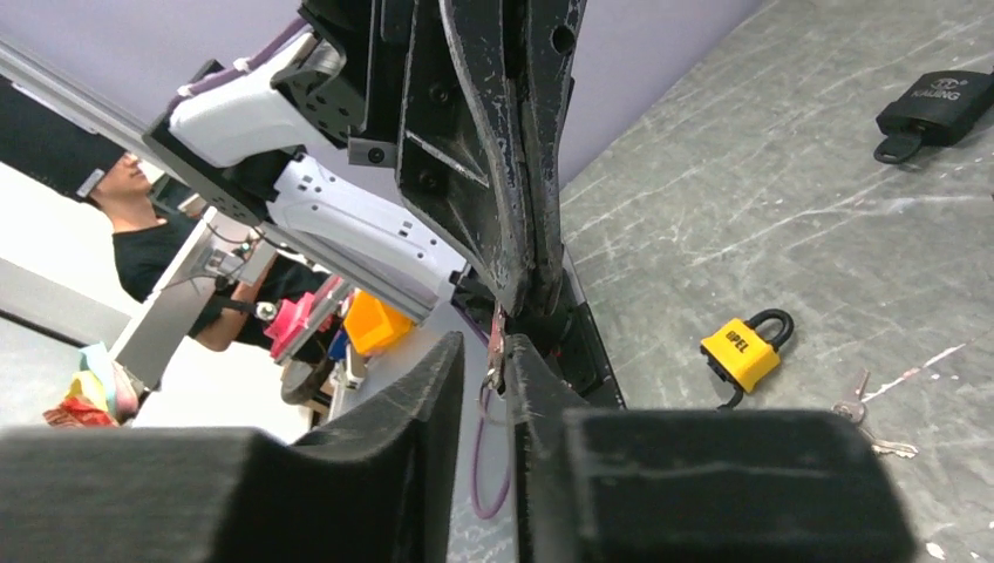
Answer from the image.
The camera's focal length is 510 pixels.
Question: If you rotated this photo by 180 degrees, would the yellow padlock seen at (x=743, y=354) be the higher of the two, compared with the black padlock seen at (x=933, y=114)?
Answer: yes

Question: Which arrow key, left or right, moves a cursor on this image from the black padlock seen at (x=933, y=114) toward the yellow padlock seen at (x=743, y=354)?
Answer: left

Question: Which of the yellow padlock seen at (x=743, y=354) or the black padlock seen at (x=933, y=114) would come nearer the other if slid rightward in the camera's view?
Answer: the yellow padlock

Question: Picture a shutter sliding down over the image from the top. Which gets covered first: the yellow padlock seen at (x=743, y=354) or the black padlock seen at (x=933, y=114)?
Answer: the black padlock

